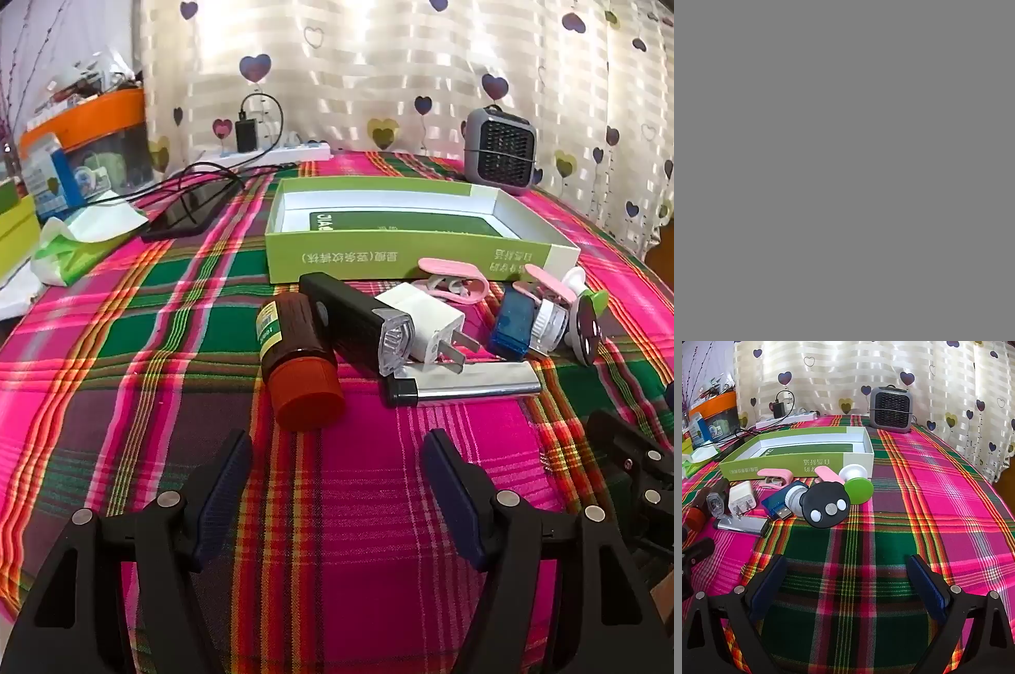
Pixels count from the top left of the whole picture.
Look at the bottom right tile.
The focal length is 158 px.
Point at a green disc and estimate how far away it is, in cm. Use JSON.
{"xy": [860, 491], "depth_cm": 15.3}
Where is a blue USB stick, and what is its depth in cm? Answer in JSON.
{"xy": [776, 505], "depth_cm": 14.4}
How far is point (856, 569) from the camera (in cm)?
11.2
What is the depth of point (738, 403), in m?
0.42
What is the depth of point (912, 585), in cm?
10.0
